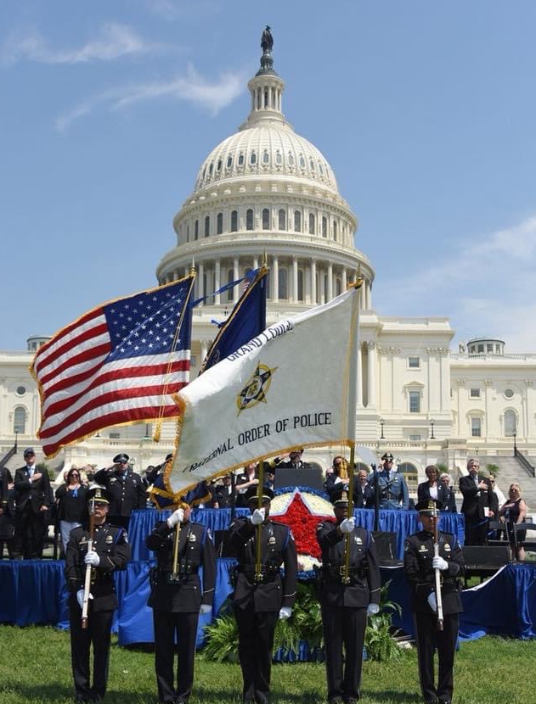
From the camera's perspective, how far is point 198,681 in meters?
10.2

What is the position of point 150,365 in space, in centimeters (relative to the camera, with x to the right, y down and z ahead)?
(-159, 19, 1252)

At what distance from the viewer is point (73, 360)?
491 inches

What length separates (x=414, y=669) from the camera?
1103 centimetres

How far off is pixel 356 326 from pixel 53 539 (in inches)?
573

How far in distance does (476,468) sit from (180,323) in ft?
28.3

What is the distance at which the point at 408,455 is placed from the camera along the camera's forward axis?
69221mm

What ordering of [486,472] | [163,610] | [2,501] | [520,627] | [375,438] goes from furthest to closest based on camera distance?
[375,438], [486,472], [2,501], [520,627], [163,610]

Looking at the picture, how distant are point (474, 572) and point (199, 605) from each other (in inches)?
293

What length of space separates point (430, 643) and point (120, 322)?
233 inches

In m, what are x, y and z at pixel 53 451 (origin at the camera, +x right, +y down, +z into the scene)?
(-2.78, 1.29, 11.92)

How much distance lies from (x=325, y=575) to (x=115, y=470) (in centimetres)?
789

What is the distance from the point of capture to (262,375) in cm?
928

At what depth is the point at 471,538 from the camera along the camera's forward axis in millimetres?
19183

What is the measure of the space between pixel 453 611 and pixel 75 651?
3.85 m

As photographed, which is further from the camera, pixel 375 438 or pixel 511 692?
pixel 375 438

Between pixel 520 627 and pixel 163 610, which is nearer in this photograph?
pixel 163 610

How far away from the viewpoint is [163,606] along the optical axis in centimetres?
908

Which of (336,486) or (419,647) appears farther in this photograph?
(336,486)

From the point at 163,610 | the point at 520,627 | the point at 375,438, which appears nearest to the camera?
the point at 163,610

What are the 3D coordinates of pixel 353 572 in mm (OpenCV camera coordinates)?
(864, 2221, 9286)

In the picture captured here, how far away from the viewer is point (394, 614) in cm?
1285

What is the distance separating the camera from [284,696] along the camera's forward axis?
9386 millimetres
